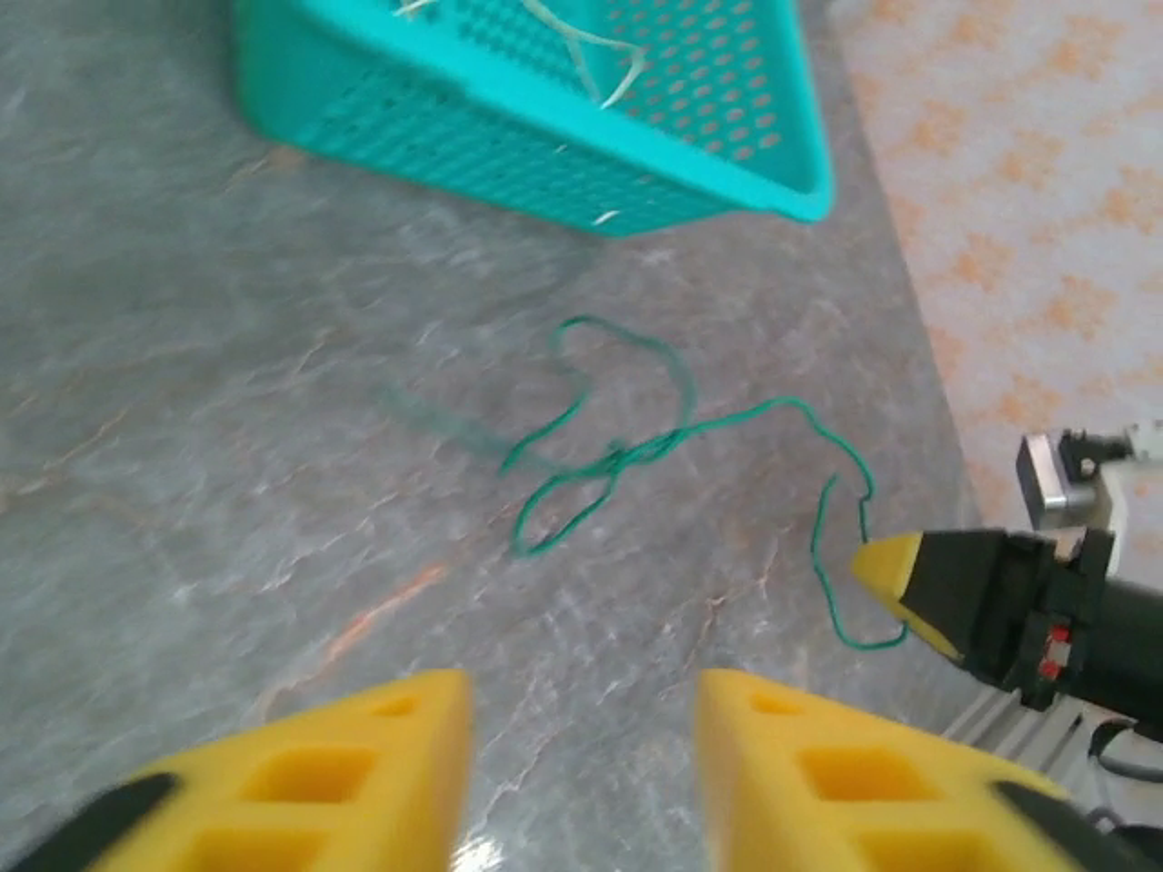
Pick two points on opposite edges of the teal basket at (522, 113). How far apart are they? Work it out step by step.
Actual span ≈ 24.4 cm
Edges: (249, 118), (820, 118)
Apparent span = 820 − 249 = 571 px
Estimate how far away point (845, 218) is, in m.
0.582
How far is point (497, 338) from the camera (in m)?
0.313
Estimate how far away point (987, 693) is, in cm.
54.1
